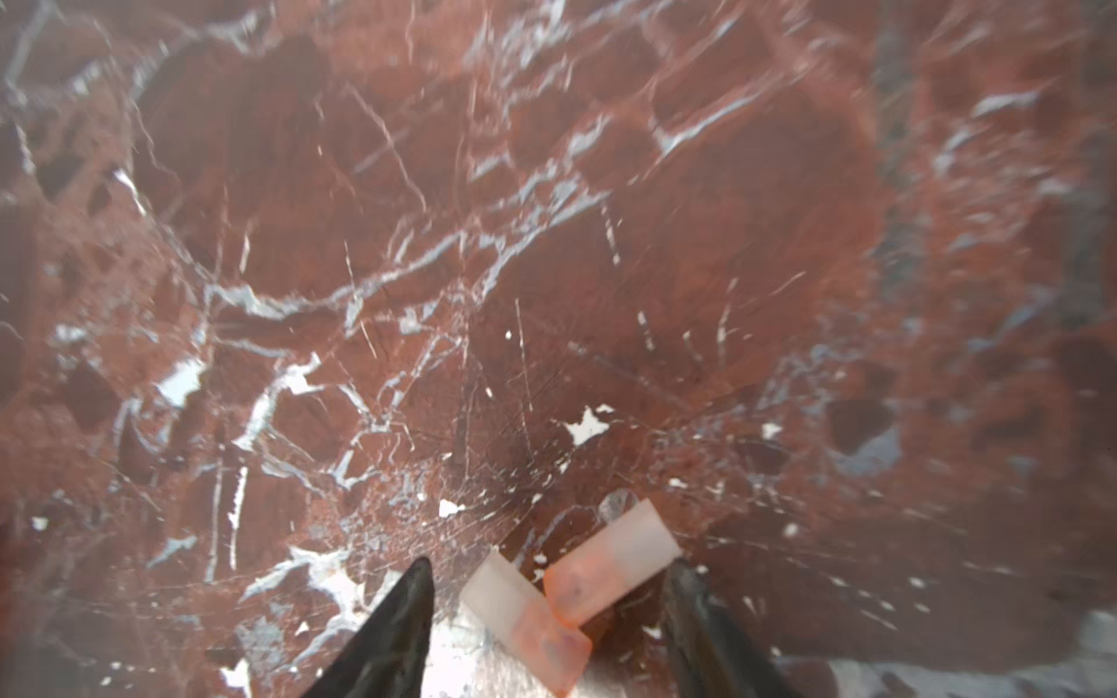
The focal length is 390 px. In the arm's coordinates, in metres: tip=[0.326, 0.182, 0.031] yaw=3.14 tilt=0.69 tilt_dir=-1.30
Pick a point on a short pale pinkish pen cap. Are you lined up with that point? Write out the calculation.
Short pale pinkish pen cap: pixel (634, 546)
Spot straight below the gripper: (552, 556)
Offset right in the picture: about 0.023 m
Offset up in the picture: about 0.004 m
Picture right, in the arm's axes = (cos(yaw), sin(yaw)) = (cos(3.14), sin(3.14)) = (-1.000, 0.002)
Picture up, in the arm's axes = (-sin(yaw), cos(yaw)) = (-0.002, -1.000)
Move = offset right * picture right + offset up * picture up = 0.023 * (-1.000, 0.002) + 0.004 * (-0.002, -1.000) = (-0.023, -0.004) m
Goal = tip + move = (0.326, 0.182) + (-0.023, -0.004) = (0.303, 0.178) m
Length of the move = sqrt((-0.023)^2 + (-0.004)^2) = 0.023 m
Lined up (within 0.02 m)? 0.023 >= 0.02, so no
